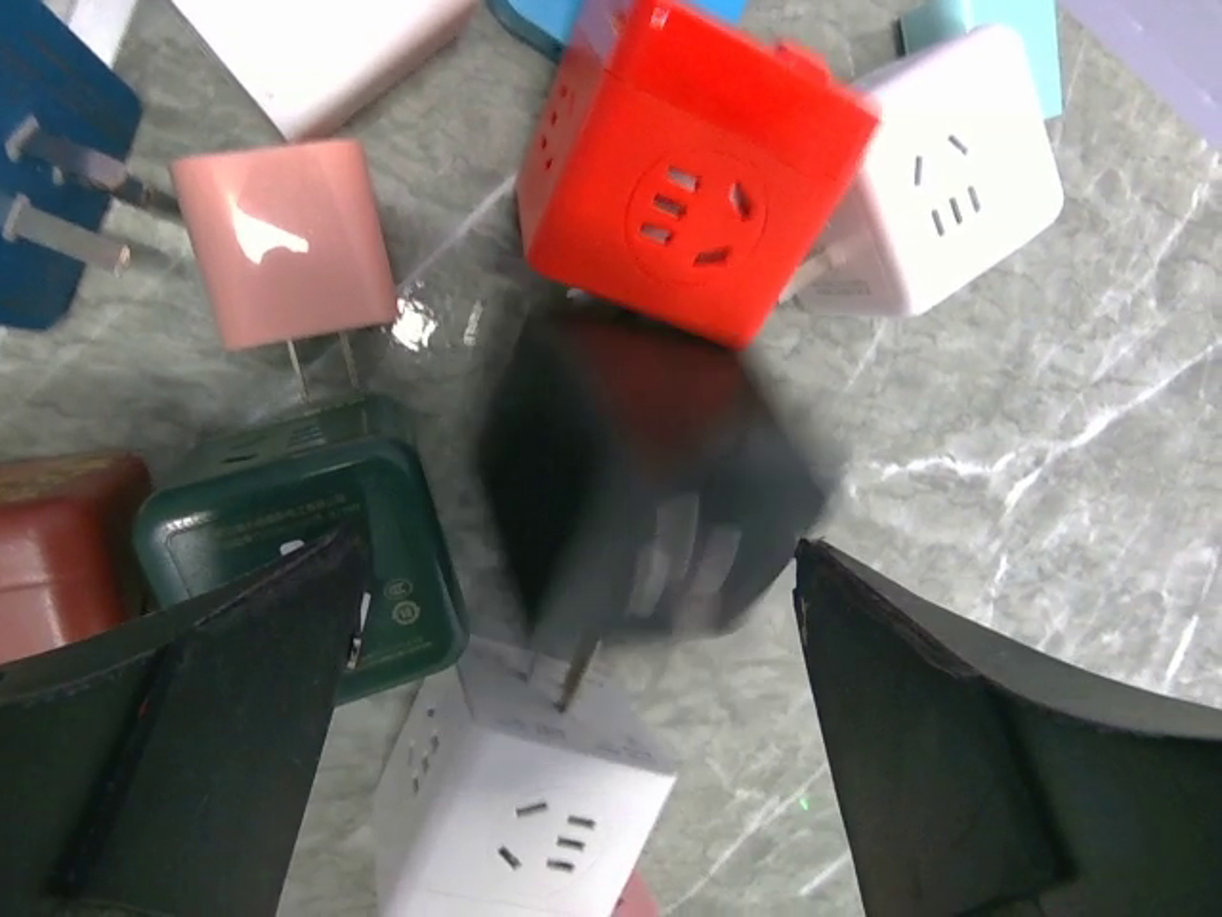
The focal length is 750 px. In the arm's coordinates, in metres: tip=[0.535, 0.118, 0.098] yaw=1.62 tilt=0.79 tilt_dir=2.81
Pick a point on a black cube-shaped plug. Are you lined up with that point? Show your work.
Black cube-shaped plug: at (640, 478)
Going straight down, the gripper lands at: (510, 493)
Gap right in the picture ≈ 0.007 m
Gap up in the picture ≈ 0.018 m
Picture right, in the arm's axes = (cos(yaw), sin(yaw)) = (cos(1.62), sin(1.62)) = (-0.049, 0.999)
Picture up, in the arm's axes = (-sin(yaw), cos(yaw)) = (-0.999, -0.049)
Move = gap right * picture right + gap up * picture up = 0.007 * (-0.049, 0.999) + 0.018 * (-0.999, -0.049) = (-0.018, 0.006) m
New position = tip + move = (0.535, 0.118) + (-0.018, 0.006) = (0.517, 0.124) m
Distance to move = sqrt((-0.018)^2 + 0.006^2) = 0.019 m
Lined up (within 0.02 m)? 0.019 < 0.02, so yes
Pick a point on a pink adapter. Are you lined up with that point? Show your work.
Pink adapter: at (287, 239)
Going straight down, the gripper lands at: (510, 493)
Gap right in the picture ≈ -0.053 m
Gap up in the picture ≈ 0.064 m
Picture right, in the arm's axes = (cos(yaw), sin(yaw)) = (cos(1.62), sin(1.62)) = (-0.049, 0.999)
Picture up, in the arm's axes = (-sin(yaw), cos(yaw)) = (-0.999, -0.049)
Move = gap right * picture right + gap up * picture up = -0.053 * (-0.049, 0.999) + 0.064 * (-0.999, -0.049) = (-0.061, -0.056) m
New position = tip + move = (0.535, 0.118) + (-0.061, -0.056) = (0.474, 0.062) m
Distance to move = sqrt((-0.061)^2 + (-0.056)^2) = 0.083 m
Lined up (within 0.02 m)? 0.083 >= 0.02, so no
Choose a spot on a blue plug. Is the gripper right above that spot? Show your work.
Blue plug: at (48, 163)
Going straight down, the gripper lands at: (510, 493)
Gap right in the picture ≈ -0.095 m
Gap up in the picture ≈ 0.075 m
Picture right, in the arm's axes = (cos(yaw), sin(yaw)) = (cos(1.62), sin(1.62)) = (-0.049, 0.999)
Picture up, in the arm's axes = (-sin(yaw), cos(yaw)) = (-0.999, -0.049)
Move = gap right * picture right + gap up * picture up = -0.095 * (-0.049, 0.999) + 0.075 * (-0.999, -0.049) = (-0.070, -0.099) m
New position = tip + move = (0.535, 0.118) + (-0.070, -0.099) = (0.465, 0.019) m
Distance to move = sqrt((-0.070)^2 + (-0.099)^2) = 0.121 m
Lined up (within 0.02 m)? 0.121 >= 0.02, so no
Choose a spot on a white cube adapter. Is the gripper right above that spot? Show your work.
White cube adapter: at (526, 812)
Going straight down, the gripper lands at: (510, 493)
Gap right in the picture ≈ -0.005 m, after correcting for the viewing angle (in raw pixels, the point is right of the landing spot)
Gap up in the picture ≈ -0.072 m
Picture right, in the arm's axes = (cos(yaw), sin(yaw)) = (cos(1.62), sin(1.62)) = (-0.049, 0.999)
Picture up, in the arm's axes = (-sin(yaw), cos(yaw)) = (-0.999, -0.049)
Move = gap right * picture right + gap up * picture up = -0.005 * (-0.049, 0.999) + (-0.072) * (-0.999, -0.049) = (0.072, -0.001) m
New position = tip + move = (0.535, 0.118) + (0.072, -0.001) = (0.607, 0.117) m
Distance to move = sqrt(0.072^2 + (-0.001)^2) = 0.072 m
Lined up (within 0.02 m)? 0.072 >= 0.02, so no
